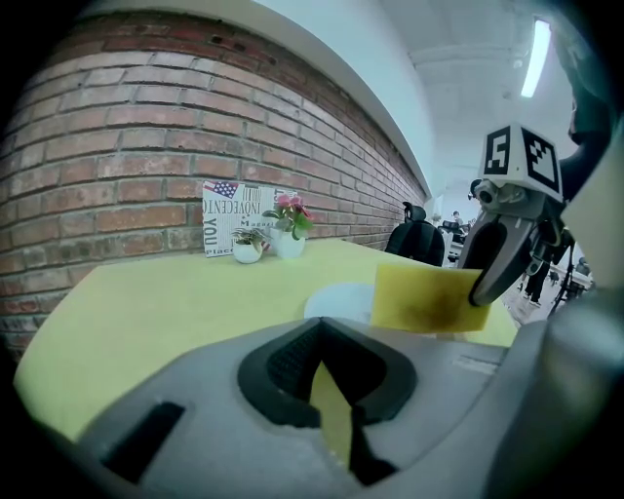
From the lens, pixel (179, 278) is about 19.4 centimetres away.
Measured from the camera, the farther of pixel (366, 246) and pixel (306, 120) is pixel (366, 246).
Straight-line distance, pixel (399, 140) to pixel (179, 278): 125.2 centimetres.
